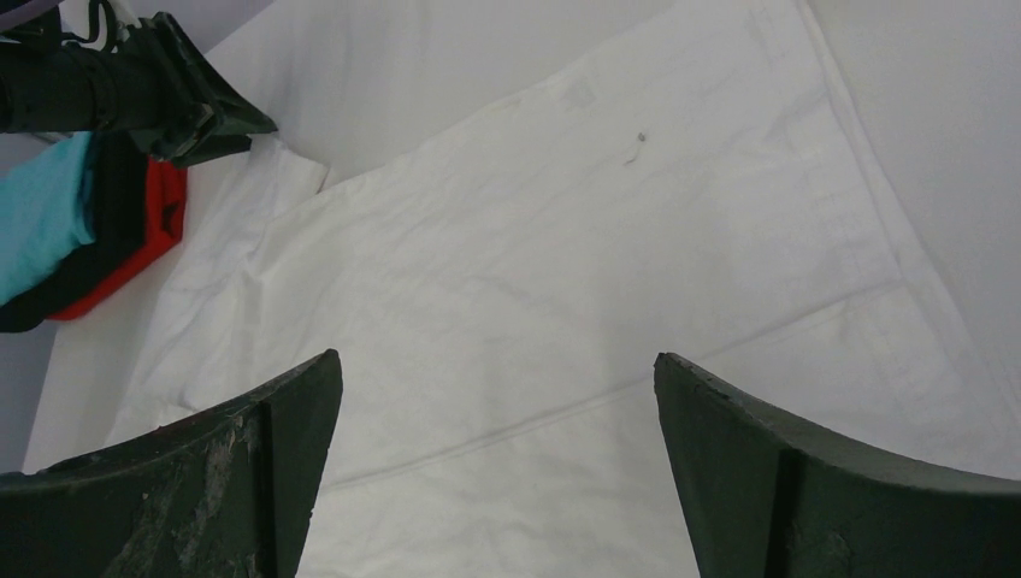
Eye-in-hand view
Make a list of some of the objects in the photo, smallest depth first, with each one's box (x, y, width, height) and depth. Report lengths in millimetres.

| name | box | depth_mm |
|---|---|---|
| white cloth | [111, 0, 910, 578] | 316 |
| white cloth | [119, 137, 208, 294] | 493 |
| teal cloth | [0, 132, 95, 174] | 570 |

